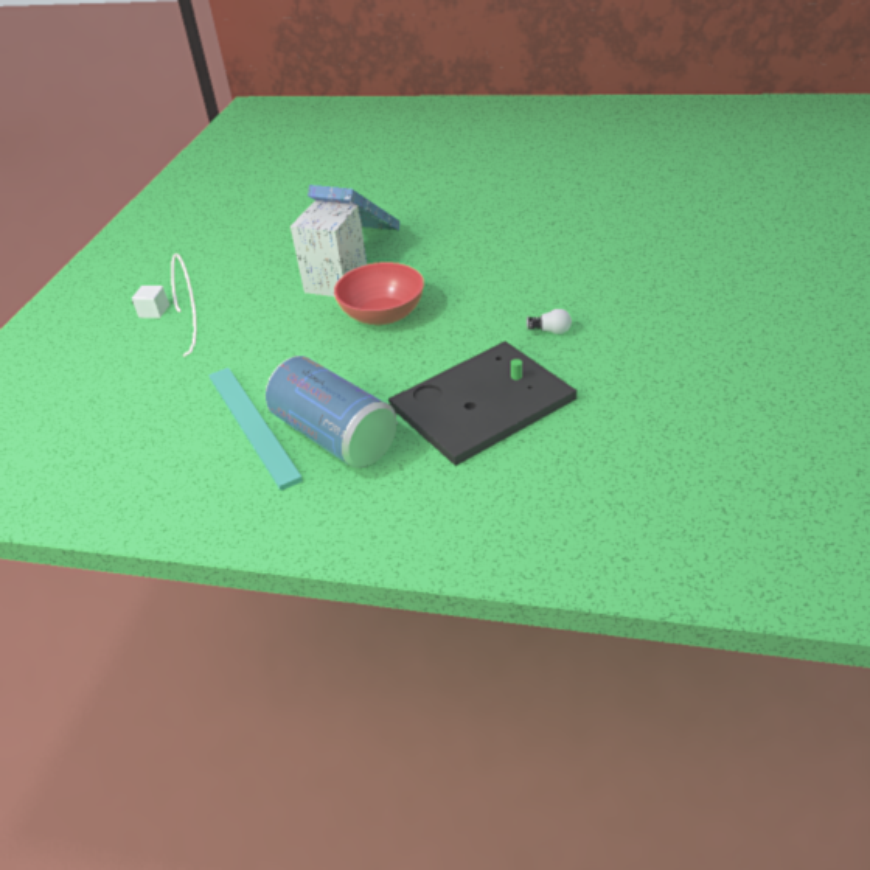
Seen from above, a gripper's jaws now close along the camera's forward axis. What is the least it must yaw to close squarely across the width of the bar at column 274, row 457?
~60°
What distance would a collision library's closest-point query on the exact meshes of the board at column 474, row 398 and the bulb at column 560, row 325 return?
~0.031 meters
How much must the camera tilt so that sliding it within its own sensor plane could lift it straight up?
~41°
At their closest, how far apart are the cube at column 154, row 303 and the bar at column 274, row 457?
~0.155 meters
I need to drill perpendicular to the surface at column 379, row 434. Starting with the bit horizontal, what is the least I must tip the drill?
~0°
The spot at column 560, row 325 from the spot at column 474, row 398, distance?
~0.144 meters
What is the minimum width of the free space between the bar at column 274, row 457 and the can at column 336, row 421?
~0.013 meters
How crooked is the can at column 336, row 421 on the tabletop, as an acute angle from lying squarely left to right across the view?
~44°
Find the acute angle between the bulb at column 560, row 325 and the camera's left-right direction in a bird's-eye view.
~0°
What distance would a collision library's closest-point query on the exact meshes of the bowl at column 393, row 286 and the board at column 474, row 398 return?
~0.102 meters
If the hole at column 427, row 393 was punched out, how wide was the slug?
~0.029 meters
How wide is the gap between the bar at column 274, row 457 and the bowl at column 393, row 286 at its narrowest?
~0.140 meters
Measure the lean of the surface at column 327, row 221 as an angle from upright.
~89°
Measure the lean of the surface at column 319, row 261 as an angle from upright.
~0°
